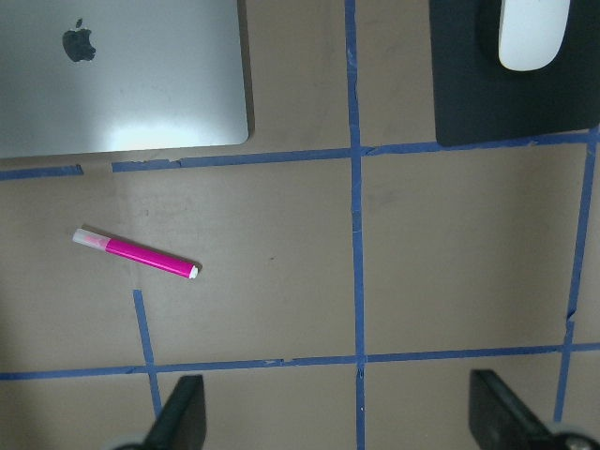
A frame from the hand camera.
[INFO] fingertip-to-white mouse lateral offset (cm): 19.4 to the right
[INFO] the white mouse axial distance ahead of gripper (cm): 25.6
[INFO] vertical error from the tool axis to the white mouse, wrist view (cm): 21.2 up
